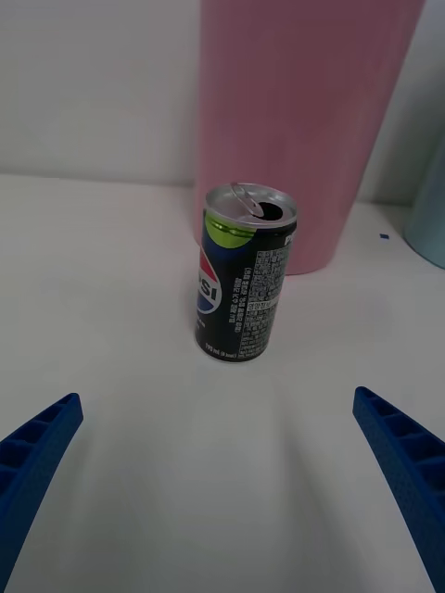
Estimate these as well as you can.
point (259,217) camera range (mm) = 196
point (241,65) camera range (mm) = 241
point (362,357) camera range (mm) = 258
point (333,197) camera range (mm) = 293
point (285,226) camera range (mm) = 185
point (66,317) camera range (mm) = 263
